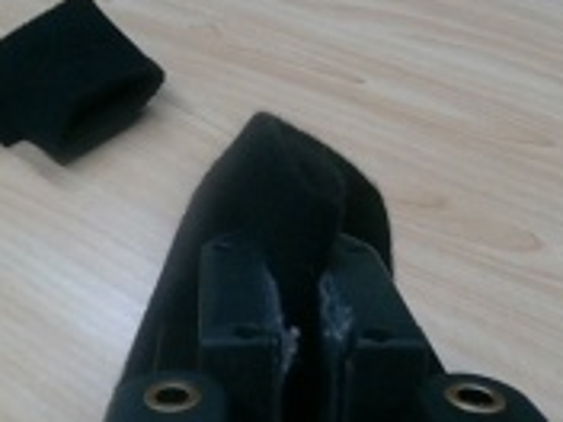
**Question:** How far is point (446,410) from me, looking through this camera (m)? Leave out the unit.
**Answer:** 0.070

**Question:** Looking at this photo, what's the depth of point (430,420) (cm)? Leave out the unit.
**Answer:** 6.9

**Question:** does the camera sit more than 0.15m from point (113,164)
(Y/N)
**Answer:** Y.

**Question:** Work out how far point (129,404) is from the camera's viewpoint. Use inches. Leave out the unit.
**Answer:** 2.7

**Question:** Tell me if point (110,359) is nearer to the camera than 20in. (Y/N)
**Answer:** Y.

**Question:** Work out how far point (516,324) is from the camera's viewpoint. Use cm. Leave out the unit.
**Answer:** 27.0

